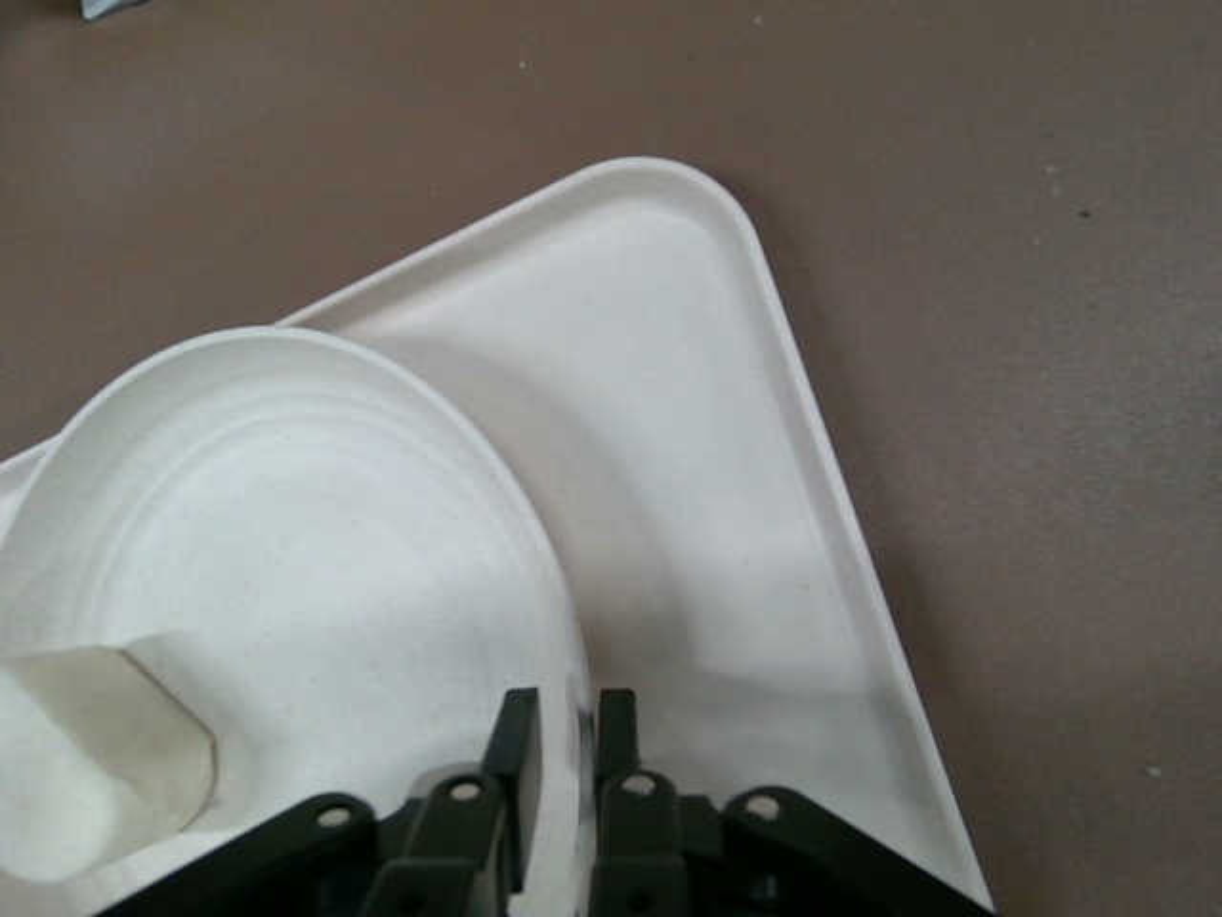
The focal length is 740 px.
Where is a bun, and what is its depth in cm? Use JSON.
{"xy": [96, 755], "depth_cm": 17.9}
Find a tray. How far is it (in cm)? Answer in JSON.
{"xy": [667, 440], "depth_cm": 17.6}
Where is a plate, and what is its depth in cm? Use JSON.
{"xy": [287, 537], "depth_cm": 20.2}
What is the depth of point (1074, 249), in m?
0.152
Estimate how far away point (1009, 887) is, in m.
0.146
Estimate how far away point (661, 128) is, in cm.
18.7
